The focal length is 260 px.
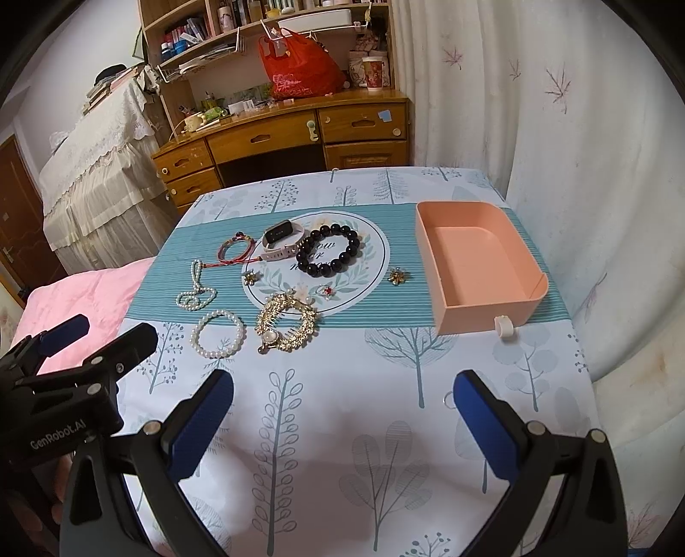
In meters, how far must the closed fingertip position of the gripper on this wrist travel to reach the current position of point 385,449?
0.12

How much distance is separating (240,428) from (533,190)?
0.48 m

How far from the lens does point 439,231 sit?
345 millimetres

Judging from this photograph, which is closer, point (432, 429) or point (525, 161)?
point (432, 429)

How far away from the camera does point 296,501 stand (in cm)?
16.9

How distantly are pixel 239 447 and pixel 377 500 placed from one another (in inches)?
5.25

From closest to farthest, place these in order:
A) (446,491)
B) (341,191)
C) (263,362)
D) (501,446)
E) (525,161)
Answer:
1. (501,446)
2. (446,491)
3. (263,362)
4. (525,161)
5. (341,191)

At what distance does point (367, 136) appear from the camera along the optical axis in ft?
2.88

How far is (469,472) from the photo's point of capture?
0.17 m

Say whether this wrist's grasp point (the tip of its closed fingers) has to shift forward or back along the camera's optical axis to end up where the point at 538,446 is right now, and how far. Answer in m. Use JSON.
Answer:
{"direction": "back", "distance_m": 0.076}

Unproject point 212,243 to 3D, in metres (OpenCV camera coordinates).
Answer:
(-0.225, -0.089, 0.403)

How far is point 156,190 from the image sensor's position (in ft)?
3.38

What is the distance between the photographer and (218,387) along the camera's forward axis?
0.09 metres

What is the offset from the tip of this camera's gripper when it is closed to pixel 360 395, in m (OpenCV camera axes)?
(0.014, 0.055, 0.096)

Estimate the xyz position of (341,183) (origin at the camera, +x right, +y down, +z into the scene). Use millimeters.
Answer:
(-4, -210, 463)

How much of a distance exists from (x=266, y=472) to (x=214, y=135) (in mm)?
1162

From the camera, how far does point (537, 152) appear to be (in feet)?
0.81

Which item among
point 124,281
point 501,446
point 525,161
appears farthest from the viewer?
point 124,281

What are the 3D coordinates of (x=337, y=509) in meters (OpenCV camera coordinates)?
(-0.005, 0.177, 0.163)

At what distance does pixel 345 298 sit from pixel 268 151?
3.033 ft

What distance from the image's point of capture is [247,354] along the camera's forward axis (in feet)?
0.87

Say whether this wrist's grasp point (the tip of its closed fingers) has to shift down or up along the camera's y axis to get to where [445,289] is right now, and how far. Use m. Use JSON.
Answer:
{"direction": "up", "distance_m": 0.042}

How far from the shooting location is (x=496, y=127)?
1.232 feet

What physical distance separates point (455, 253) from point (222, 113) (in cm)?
136.0

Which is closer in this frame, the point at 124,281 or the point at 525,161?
the point at 525,161

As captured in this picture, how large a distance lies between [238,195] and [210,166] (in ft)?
2.28

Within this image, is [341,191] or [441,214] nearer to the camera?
[441,214]
